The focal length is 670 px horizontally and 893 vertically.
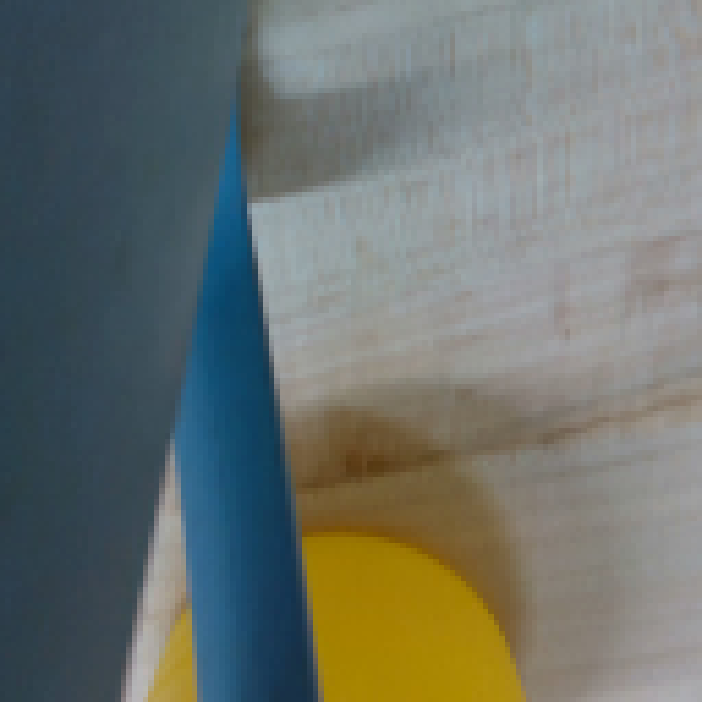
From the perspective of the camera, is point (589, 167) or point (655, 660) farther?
point (655, 660)

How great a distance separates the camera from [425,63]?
0.338 feet

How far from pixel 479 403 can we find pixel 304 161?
5.0 cm

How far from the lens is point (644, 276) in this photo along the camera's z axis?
0.394 feet

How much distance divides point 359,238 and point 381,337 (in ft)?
0.053

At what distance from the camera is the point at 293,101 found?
105mm

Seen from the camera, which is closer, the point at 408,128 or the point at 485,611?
the point at 408,128

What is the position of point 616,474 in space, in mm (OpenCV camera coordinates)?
(55, 19, 142)

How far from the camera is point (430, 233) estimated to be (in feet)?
0.379

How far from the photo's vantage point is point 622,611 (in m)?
0.162

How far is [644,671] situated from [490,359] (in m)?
0.088

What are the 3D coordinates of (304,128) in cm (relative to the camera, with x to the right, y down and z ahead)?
(-0.8, -2.6, 10.7)

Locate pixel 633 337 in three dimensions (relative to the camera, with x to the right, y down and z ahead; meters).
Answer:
(0.052, -0.002, 0.126)

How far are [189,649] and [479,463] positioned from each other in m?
0.067

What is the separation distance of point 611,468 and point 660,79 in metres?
0.062

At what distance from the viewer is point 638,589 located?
0.520ft

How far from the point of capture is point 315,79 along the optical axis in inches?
4.09

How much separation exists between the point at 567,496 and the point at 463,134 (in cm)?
6.7

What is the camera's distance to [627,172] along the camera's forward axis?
11.1 centimetres

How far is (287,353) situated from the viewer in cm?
12.7
